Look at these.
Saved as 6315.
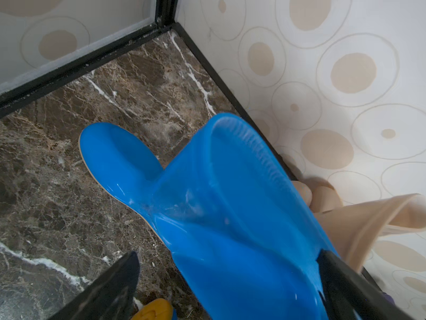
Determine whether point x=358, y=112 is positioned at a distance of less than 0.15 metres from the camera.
No
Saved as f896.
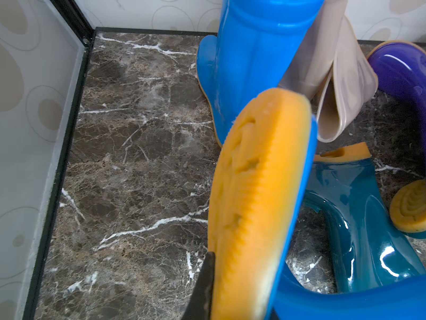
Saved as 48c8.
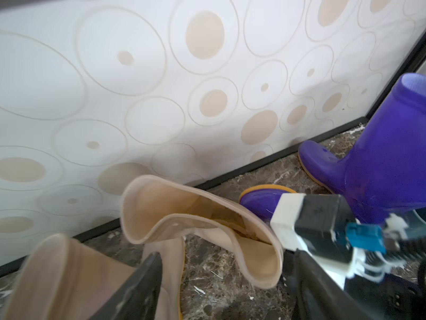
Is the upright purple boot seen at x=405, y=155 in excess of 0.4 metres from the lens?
No
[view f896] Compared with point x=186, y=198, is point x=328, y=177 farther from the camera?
No
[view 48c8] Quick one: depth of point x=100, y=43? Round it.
0.23 metres
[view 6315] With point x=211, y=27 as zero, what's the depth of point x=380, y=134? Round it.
-0.09 metres
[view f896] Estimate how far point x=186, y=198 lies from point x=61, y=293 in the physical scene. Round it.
0.22 metres
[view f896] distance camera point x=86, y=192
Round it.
0.33 metres
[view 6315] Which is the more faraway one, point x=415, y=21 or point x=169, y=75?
Point x=169, y=75
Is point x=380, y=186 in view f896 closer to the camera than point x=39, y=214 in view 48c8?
Yes
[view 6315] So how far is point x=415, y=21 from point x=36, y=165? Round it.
0.51 metres
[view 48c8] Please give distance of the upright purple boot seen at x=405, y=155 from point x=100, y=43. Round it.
0.43 metres
